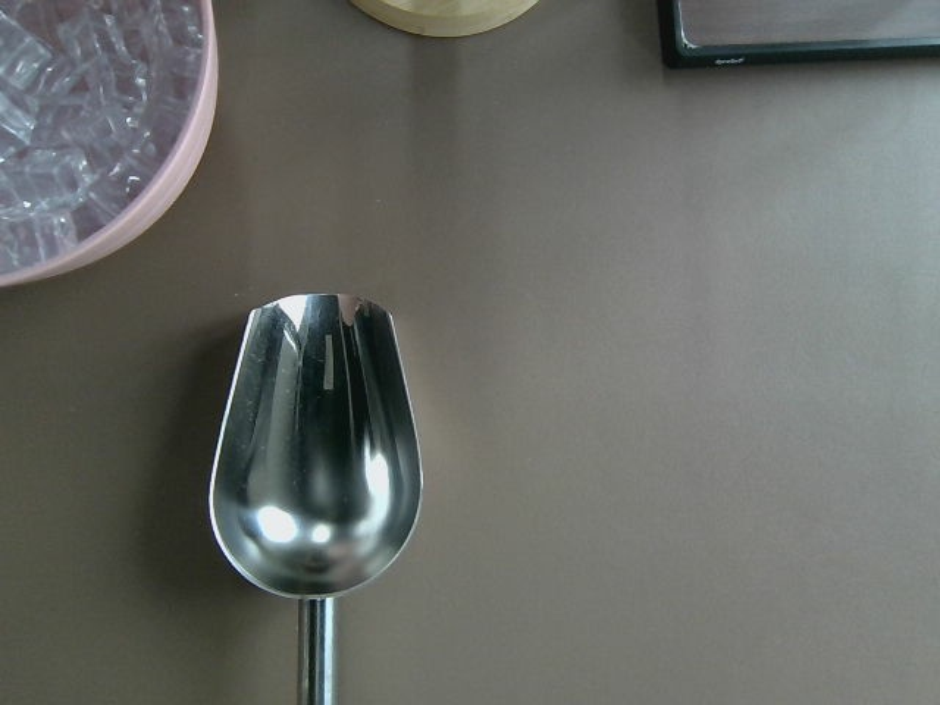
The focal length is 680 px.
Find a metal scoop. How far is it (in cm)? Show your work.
Pixel: (315, 492)
Opposite edges: (210, 500), (419, 500)
Apparent size = 419 - 210 = 209 px
Actual size: about 9.7 cm
Depth = focal length * actual size / apparent size = 680 * 9.7 / 209 = 31.6 cm
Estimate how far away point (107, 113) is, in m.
0.30
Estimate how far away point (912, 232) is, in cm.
39.3
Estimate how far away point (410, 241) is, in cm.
36.7
